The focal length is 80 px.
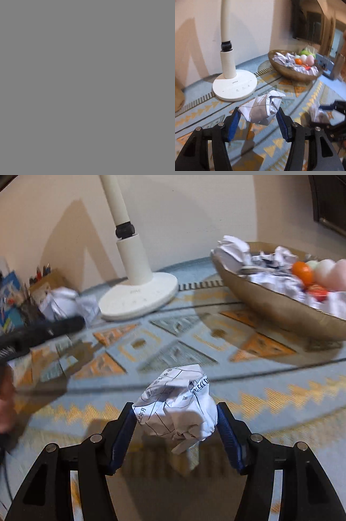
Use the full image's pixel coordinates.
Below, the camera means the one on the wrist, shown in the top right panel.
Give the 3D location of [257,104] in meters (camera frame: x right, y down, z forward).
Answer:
(-0.004, 0.025, 0.107)

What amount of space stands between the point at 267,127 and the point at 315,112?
122 mm

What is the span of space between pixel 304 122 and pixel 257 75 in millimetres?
240

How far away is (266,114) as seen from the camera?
0.10 metres

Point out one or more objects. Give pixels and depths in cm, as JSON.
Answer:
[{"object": "crumpled paper ball", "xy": [263, 107], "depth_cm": 9.9}, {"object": "patterned tablecloth", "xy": [284, 147], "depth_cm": 13.2}]

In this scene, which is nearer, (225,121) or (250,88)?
(225,121)

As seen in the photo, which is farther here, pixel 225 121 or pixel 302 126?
pixel 302 126

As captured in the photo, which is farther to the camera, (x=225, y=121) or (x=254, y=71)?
(x=254, y=71)

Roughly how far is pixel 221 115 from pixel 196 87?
181mm

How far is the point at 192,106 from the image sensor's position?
0.18 metres

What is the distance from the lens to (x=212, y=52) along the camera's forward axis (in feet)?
0.81

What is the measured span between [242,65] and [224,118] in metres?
0.26

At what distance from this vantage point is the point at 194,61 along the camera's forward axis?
8.15 inches

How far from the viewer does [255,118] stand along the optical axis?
103 mm

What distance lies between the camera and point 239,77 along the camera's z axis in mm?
282

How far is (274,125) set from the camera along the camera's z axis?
0.17 metres

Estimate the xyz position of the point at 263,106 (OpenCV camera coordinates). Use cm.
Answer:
(0.4, 2.6, 9.9)

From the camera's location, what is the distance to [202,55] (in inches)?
8.71
